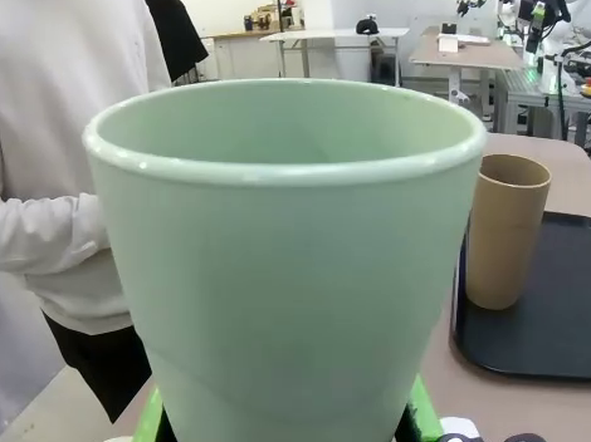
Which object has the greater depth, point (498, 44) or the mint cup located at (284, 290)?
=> point (498, 44)
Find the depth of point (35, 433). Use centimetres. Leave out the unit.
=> 132.7
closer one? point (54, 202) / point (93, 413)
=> point (54, 202)
